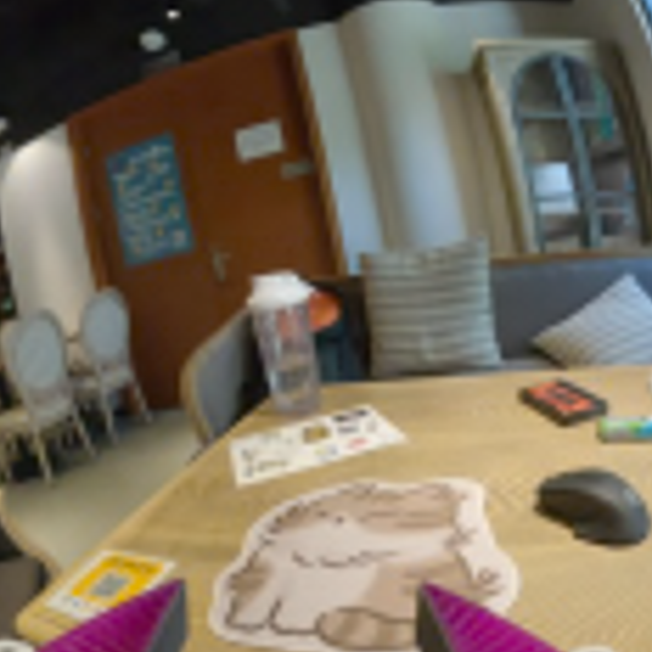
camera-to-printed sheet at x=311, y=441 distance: 654 millimeters
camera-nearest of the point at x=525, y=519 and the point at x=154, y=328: the point at x=525, y=519
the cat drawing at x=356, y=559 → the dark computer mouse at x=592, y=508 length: 207 millimeters
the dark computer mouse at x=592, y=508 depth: 344 millimeters
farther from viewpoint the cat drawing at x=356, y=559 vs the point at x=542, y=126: the point at x=542, y=126
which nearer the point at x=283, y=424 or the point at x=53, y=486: the point at x=283, y=424
